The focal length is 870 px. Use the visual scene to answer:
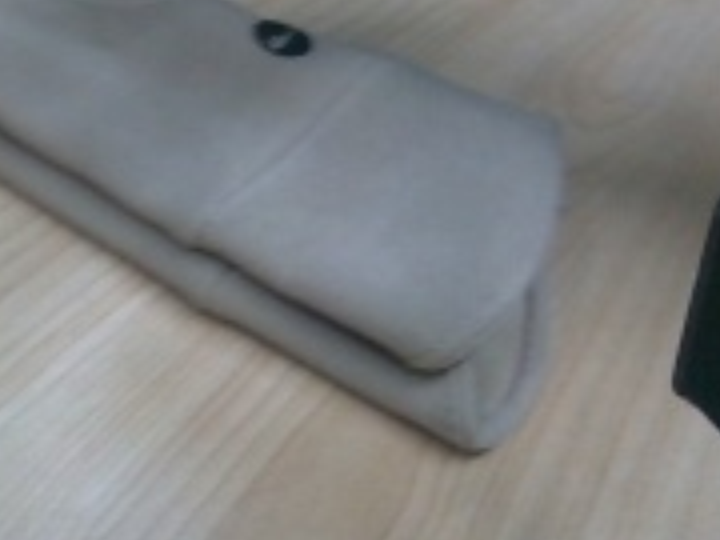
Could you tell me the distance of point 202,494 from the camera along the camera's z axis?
0.15 metres

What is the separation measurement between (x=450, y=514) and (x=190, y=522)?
0.145ft

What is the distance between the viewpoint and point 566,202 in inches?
9.22

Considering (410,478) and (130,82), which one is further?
(130,82)

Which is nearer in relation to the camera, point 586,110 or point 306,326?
point 306,326

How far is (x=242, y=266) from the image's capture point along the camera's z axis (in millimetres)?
182

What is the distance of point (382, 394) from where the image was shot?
6.71 inches

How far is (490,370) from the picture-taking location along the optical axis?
0.18m

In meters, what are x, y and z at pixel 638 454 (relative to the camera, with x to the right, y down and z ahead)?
(0.049, 0.033, 0.175)

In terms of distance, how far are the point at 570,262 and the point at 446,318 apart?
5.4cm

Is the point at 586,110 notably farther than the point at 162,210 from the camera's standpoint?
Yes

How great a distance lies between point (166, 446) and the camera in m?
0.15

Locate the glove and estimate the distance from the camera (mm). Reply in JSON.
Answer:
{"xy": [186, 114], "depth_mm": 201}

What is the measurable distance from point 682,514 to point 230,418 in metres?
0.08

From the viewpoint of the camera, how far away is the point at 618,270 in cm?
21.6

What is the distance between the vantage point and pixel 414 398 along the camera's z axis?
0.558 feet

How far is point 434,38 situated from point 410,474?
17.4 centimetres

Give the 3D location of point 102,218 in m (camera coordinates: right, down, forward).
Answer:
(-0.059, -0.012, 0.194)
